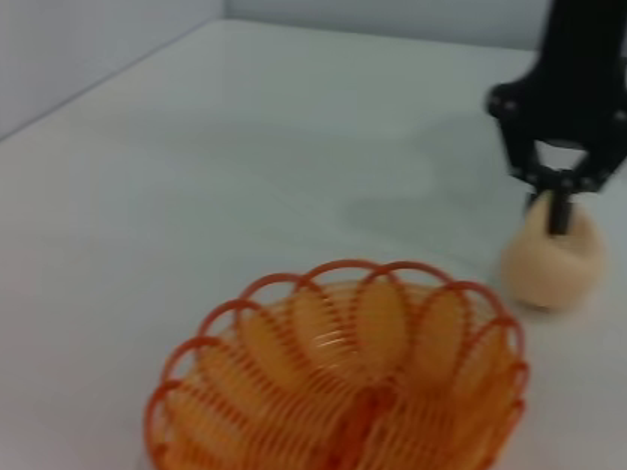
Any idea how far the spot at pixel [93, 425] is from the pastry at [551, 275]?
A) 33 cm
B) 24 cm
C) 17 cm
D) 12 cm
B
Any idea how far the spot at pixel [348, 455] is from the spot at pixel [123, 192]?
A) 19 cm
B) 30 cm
B
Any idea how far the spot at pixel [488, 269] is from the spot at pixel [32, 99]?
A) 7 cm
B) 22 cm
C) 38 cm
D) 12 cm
C
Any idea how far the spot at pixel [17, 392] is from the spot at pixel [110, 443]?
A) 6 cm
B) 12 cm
A
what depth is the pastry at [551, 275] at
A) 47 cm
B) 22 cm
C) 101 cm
A
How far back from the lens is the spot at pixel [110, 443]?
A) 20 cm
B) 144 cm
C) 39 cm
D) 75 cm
C
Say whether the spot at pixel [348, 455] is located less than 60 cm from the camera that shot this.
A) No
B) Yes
B
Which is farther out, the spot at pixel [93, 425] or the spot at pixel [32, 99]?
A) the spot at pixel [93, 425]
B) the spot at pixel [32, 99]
B
